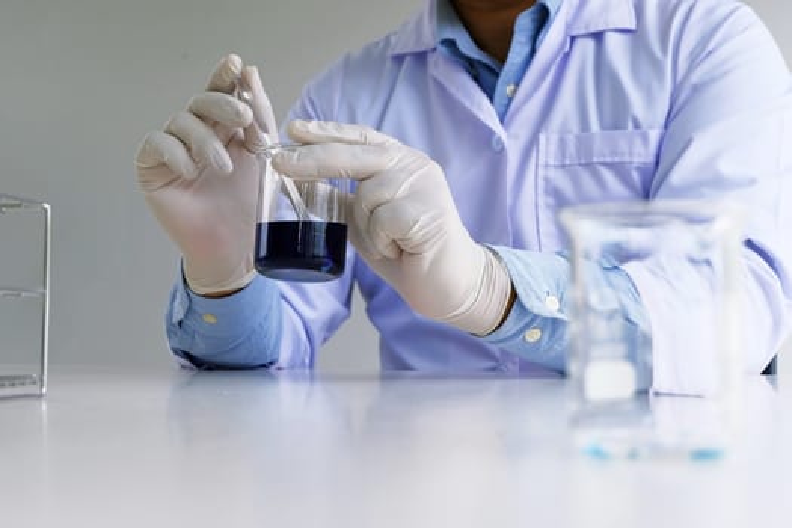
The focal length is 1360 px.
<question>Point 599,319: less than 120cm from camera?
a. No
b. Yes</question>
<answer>b</answer>
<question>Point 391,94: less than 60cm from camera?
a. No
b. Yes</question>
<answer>a</answer>
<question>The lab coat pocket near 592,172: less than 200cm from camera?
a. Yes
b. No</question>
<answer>a</answer>
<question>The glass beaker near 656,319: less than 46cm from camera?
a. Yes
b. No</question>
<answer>b</answer>
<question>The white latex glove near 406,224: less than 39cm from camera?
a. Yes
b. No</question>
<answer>b</answer>
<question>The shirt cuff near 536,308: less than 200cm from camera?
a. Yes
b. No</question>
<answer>a</answer>
